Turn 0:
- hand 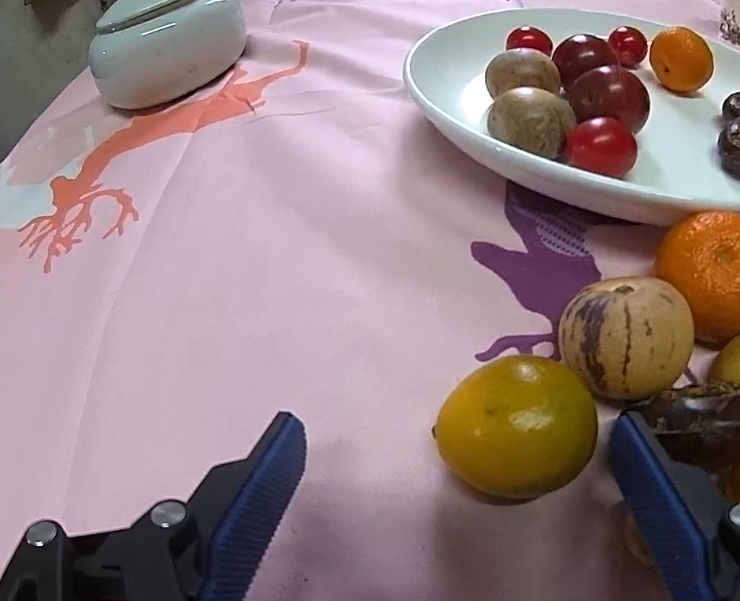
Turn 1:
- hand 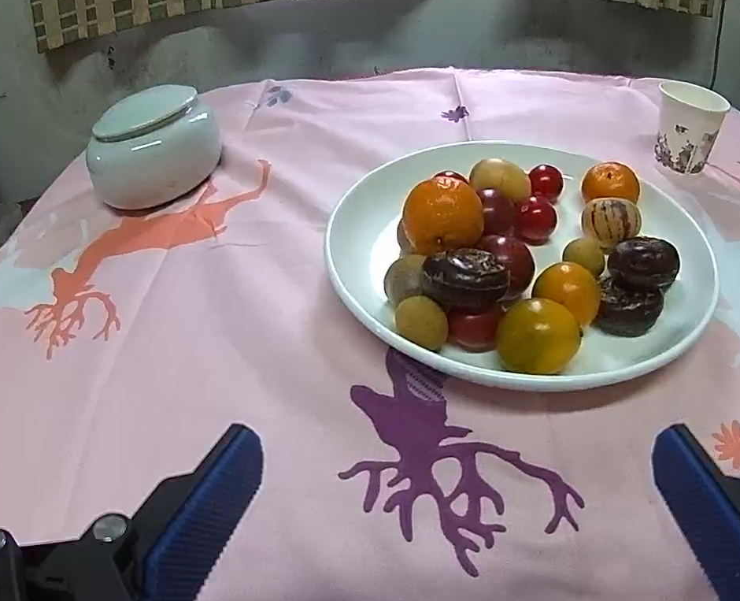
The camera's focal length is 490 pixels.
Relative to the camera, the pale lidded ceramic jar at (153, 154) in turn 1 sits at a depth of 380 millimeters.
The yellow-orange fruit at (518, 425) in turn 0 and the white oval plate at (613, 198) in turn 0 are 94 millimeters apart.
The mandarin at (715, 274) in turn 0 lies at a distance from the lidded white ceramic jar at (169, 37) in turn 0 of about 364 millimeters.
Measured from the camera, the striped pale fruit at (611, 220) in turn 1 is 286 millimeters away.
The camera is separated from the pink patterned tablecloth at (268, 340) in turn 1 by 284 millimeters.
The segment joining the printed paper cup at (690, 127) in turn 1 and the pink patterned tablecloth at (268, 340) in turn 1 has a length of 389 millimeters.
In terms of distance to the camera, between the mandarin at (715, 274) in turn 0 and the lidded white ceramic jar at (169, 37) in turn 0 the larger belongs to the lidded white ceramic jar.
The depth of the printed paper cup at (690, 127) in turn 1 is 341 millimeters.
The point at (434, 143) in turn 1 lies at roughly 441 millimeters from the camera.
